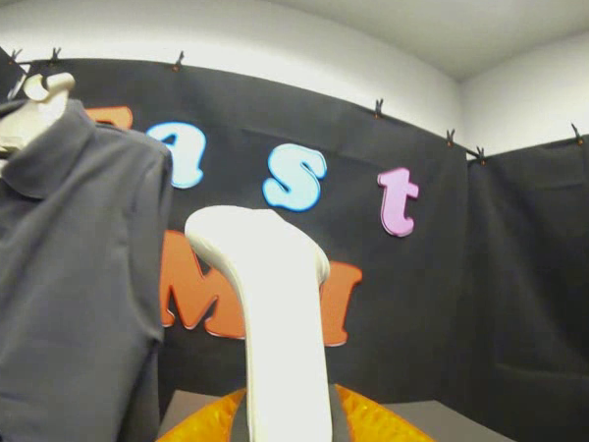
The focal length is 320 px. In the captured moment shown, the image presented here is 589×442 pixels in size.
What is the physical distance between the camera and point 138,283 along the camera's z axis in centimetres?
27.3

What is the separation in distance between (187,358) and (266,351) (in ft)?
2.91

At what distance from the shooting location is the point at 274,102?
108.3cm

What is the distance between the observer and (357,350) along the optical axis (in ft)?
3.29

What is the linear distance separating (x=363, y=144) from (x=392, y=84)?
122.0cm

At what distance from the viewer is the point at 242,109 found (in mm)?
1039

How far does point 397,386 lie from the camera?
1015mm

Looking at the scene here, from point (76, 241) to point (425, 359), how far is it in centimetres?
123.6

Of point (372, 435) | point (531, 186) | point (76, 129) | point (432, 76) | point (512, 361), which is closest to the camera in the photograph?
point (372, 435)

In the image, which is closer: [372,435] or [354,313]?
[372,435]

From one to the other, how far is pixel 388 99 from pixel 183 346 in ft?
6.54

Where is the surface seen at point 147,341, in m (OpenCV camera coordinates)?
(-0.140, 0.127, 0.261)

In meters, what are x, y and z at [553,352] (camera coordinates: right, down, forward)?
(0.898, 0.474, 0.742)

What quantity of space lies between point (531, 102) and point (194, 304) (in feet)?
7.37

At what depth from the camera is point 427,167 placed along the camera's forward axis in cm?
122.5

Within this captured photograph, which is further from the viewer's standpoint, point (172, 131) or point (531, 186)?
point (531, 186)

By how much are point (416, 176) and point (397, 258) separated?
0.39 meters

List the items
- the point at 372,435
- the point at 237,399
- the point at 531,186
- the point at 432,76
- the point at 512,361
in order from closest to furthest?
the point at 372,435 → the point at 237,399 → the point at 512,361 → the point at 531,186 → the point at 432,76

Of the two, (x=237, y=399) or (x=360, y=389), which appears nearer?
(x=237, y=399)

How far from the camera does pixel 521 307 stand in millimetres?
941

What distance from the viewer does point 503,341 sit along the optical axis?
0.96 m

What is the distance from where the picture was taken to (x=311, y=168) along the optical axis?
1.06m

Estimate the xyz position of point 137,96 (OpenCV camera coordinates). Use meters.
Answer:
(-0.529, -0.508, 0.940)
